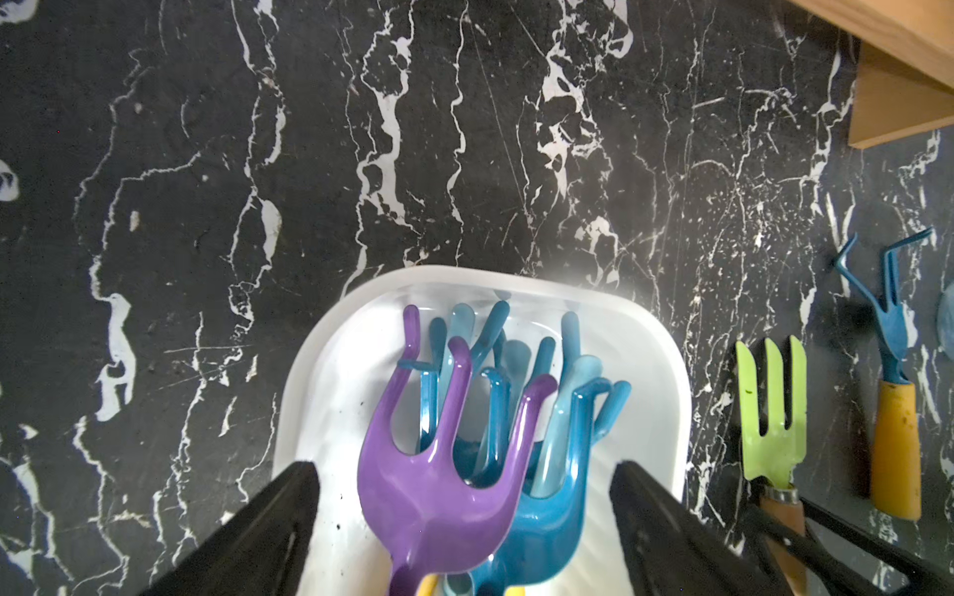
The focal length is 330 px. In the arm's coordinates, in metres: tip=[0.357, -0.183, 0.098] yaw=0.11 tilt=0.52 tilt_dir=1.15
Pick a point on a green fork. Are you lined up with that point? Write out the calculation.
Green fork: pixel (773, 452)
Going straight down, the gripper lands at: (440, 423)
Offset right in the picture ≈ 0.251 m
Offset up in the picture ≈ -0.063 m
Picture right, in the arm's axes = (cos(yaw), sin(yaw)) = (cos(0.11), sin(0.11)) = (0.994, 0.110)
Picture up, in the arm's axes = (-sin(yaw), cos(yaw)) = (-0.110, 0.994)
Move = offset right × picture right + offset up × picture up = 0.251 × (0.994, 0.110) + (-0.063) × (-0.110, 0.994) = (0.256, -0.035) m
Goal = tip + move = (0.357, -0.183) + (0.256, -0.035) = (0.613, -0.218) m
Distance to move = √(0.256² + (-0.035)²) = 0.258 m
Lined up (within 0.02 m)? 0.258 ≥ 0.02, so no
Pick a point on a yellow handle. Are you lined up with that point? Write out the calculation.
Yellow handle: pixel (790, 514)
Going straight down, the gripper lands at: (440, 423)
Offset right in the picture ≈ 0.254 m
Offset up in the picture ≈ -0.102 m
Picture right, in the arm's axes = (cos(yaw), sin(yaw)) = (cos(0.11), sin(0.11)) = (0.994, 0.110)
Picture up, in the arm's axes = (-sin(yaw), cos(yaw)) = (-0.110, 0.994)
Move = offset right × picture right + offset up × picture up = 0.254 × (0.994, 0.110) + (-0.102) × (-0.110, 0.994) = (0.264, -0.073) m
Goal = tip + move = (0.357, -0.183) + (0.264, -0.073) = (0.621, -0.256) m
Distance to move = √(0.264² + (-0.073)²) = 0.274 m
Lined up (within 0.02 m)? 0.274 ≥ 0.02, so no
